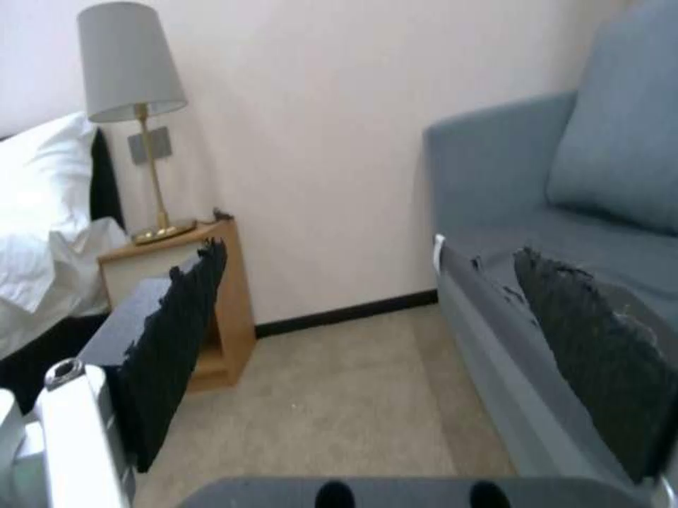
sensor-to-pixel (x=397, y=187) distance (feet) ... 4.7
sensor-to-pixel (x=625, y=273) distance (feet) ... 2.0
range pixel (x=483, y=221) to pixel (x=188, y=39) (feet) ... 4.2
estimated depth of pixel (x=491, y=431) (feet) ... 2.8
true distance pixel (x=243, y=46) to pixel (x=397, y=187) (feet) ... 2.5
